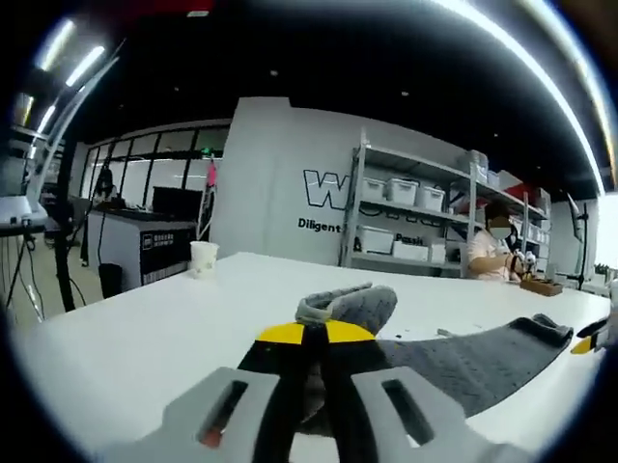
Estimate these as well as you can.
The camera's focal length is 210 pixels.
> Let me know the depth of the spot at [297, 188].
100.5 in
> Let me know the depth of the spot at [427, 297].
20.9 in
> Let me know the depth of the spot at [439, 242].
98.1 in
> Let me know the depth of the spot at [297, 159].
99.6 in
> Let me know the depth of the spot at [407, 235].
102.2 in
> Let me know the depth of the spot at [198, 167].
117.2 in
